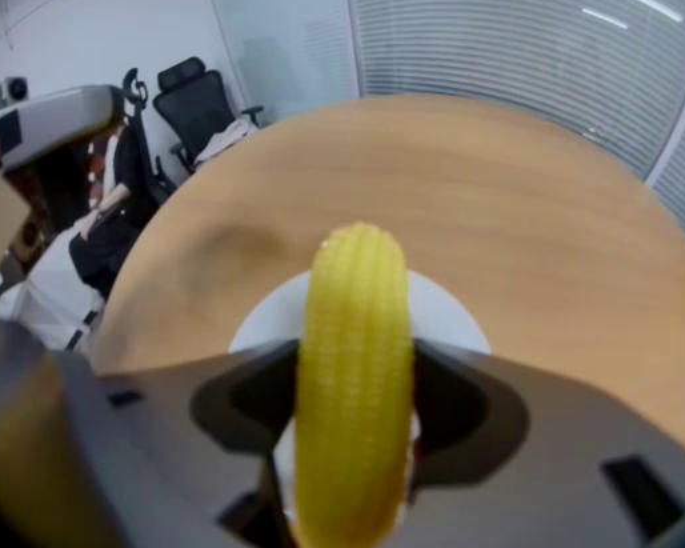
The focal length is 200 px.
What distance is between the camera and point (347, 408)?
0.241 feet

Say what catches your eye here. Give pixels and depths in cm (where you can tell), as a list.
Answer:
- corn cob (353,310): 8.1 cm
- plate (456,318)

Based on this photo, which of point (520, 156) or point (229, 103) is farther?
point (229, 103)

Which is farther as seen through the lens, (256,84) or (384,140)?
(256,84)

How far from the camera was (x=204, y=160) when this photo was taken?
3.326ft

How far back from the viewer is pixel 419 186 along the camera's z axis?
0.184 m

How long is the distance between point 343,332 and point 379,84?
0.872m

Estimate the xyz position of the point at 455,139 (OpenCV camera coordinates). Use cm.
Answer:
(17.2, -20.1, 23.6)

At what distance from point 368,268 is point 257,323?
77 millimetres

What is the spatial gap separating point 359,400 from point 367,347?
21 mm

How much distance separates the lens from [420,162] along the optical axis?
210 millimetres

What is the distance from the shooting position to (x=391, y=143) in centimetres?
24.8

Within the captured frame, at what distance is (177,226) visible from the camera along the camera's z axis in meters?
0.214

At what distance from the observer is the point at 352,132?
28.8 cm

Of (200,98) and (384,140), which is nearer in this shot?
(384,140)

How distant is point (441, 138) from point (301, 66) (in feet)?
3.101

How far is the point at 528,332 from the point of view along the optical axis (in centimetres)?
9.8

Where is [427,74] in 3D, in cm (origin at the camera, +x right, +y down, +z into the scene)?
(26.8, -63.2, 42.1)
